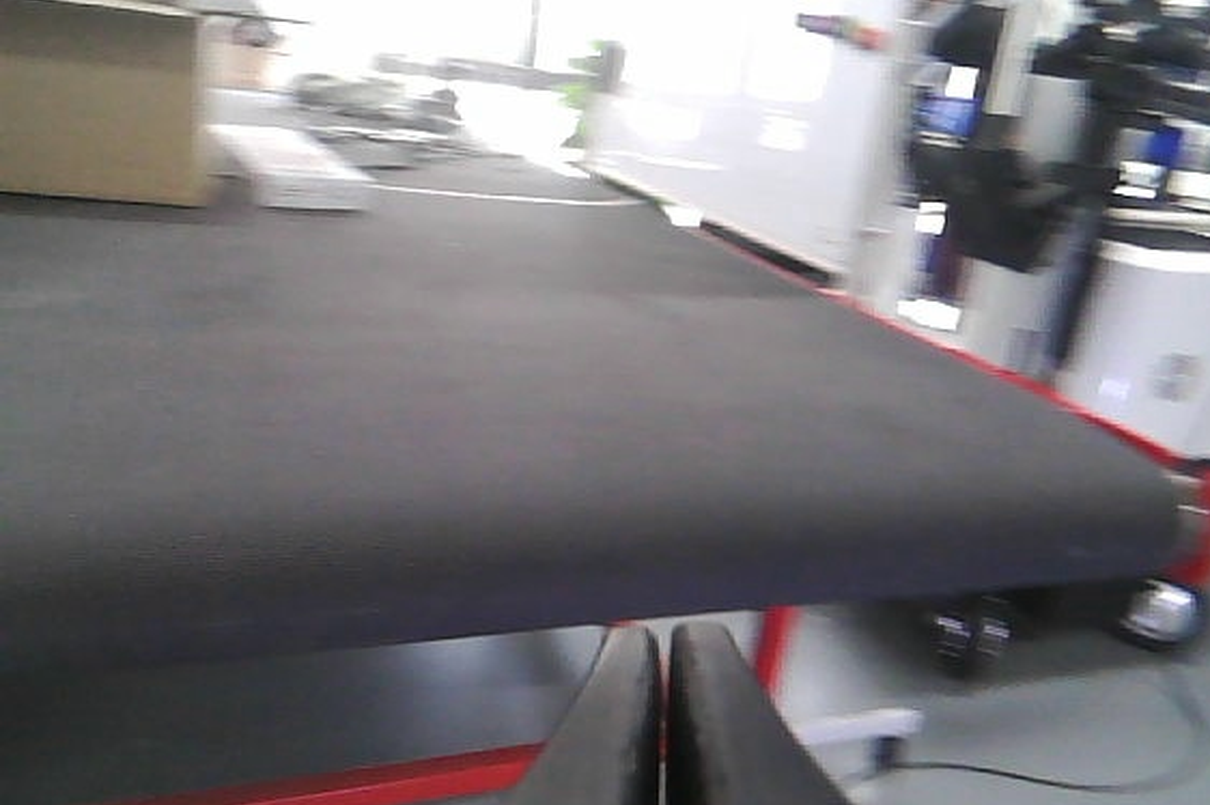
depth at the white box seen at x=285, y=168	59.9 in.
